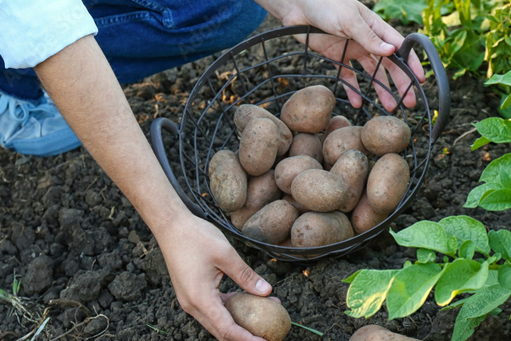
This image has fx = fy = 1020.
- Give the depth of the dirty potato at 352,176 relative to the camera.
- Depth: 1.21 m.
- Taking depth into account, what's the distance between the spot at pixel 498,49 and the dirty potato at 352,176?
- It comes to 0.29 m.
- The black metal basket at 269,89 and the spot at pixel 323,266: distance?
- 0.34 m
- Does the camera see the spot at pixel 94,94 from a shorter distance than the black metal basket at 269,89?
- yes
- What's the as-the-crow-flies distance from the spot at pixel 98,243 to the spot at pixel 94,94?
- Around 0.31 m, point to point.
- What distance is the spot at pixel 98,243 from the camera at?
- I'd estimate 1.30 m.
